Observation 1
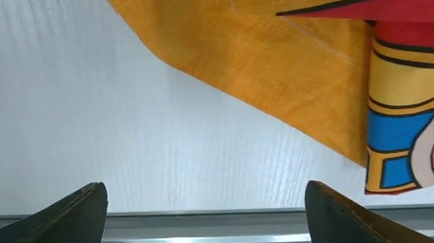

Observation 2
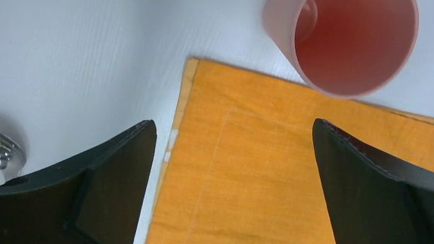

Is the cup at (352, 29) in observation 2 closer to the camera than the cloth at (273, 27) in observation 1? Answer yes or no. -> no
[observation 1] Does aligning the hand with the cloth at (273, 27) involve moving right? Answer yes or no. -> yes
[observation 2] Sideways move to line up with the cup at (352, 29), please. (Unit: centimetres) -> 9.7 to the right
